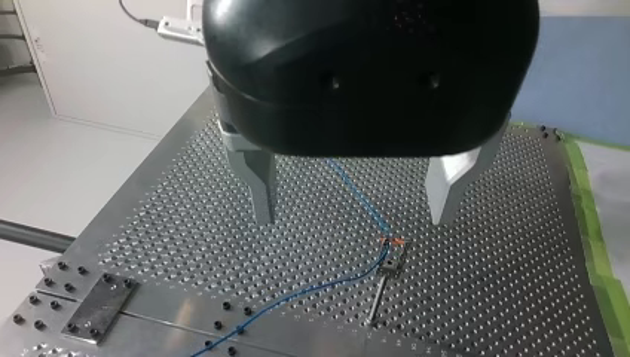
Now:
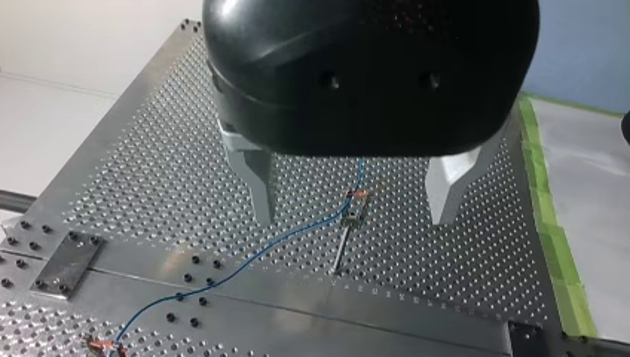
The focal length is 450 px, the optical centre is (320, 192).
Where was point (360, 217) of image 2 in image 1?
[397, 266]
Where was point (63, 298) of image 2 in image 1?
[93, 342]
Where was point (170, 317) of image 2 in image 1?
out of view
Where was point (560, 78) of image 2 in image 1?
[609, 120]
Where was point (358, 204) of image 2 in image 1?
[396, 250]
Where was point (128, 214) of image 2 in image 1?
[162, 257]
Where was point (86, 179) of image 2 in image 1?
[124, 220]
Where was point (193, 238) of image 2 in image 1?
[225, 283]
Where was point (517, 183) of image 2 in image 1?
[567, 231]
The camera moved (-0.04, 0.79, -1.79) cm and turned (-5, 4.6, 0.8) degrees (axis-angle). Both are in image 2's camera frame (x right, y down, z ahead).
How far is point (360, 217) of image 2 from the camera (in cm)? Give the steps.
Match in image 1: (397, 266)
Lens distortion: small
Corrected for the turn = (397, 266) rotated by (5, -4.6, -0.8) degrees = (360, 225)
Parallax in y = 225 - 217 = 8 px, too small to triangulate
Estimated depth ~ 57.1 cm
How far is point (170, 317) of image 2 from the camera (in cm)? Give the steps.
Match in image 1: out of view, so can't triangulate
Estimated depth ~ 57.0 cm
